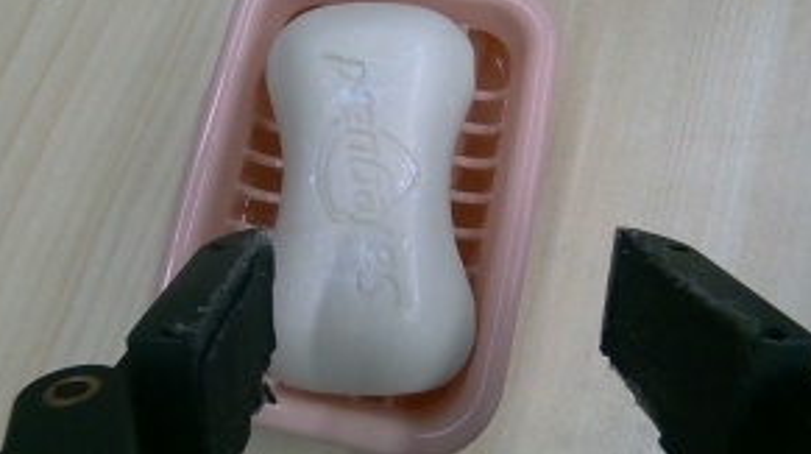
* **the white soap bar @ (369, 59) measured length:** 8.9 centimeters
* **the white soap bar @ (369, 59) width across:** 3.6 centimeters
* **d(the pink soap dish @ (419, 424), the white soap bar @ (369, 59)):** 8.3 centimeters
